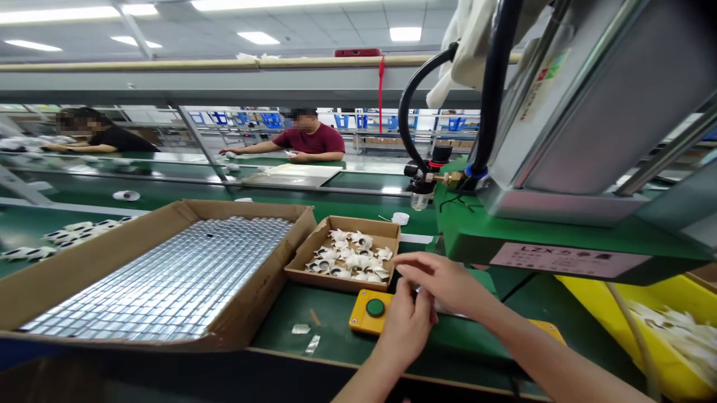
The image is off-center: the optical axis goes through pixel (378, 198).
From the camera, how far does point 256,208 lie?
1.660ft

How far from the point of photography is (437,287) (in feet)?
0.664

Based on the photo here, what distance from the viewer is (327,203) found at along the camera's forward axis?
1.446 meters

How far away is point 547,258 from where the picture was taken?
0.106 meters

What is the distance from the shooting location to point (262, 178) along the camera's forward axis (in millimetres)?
893

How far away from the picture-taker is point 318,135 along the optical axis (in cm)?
143.4

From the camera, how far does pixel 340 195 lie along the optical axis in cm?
136.8

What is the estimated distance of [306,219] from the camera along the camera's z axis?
0.445m

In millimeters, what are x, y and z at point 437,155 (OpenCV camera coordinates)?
(95, -93, 287)

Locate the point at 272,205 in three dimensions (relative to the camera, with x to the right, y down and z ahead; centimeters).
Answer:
(-29.8, 2.6, 49.7)

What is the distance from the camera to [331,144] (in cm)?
143.0
